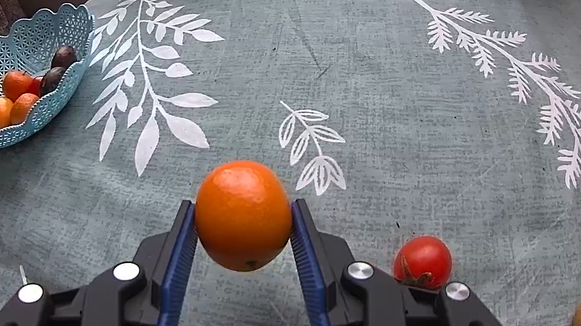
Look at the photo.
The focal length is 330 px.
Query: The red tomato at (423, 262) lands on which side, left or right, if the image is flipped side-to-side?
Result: left
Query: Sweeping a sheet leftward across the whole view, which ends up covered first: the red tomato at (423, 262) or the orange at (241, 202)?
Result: the red tomato
